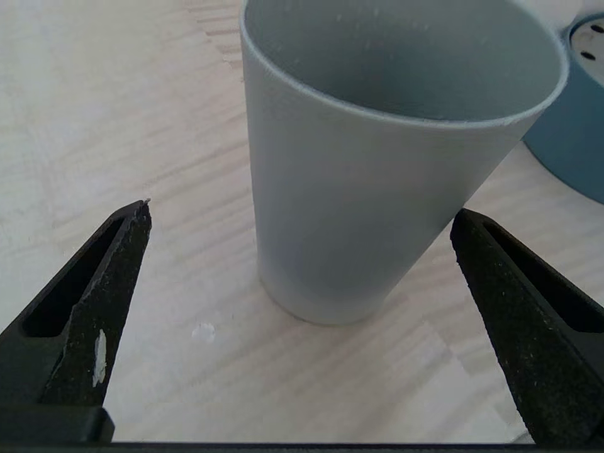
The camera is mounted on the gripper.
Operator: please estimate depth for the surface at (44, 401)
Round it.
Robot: approximately 6 cm
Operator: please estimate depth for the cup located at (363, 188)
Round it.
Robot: approximately 10 cm
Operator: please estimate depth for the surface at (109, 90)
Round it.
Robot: approximately 27 cm
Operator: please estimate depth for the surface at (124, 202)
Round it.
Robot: approximately 21 cm
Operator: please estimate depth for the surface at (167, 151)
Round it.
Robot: approximately 24 cm
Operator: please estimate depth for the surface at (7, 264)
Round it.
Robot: approximately 18 cm
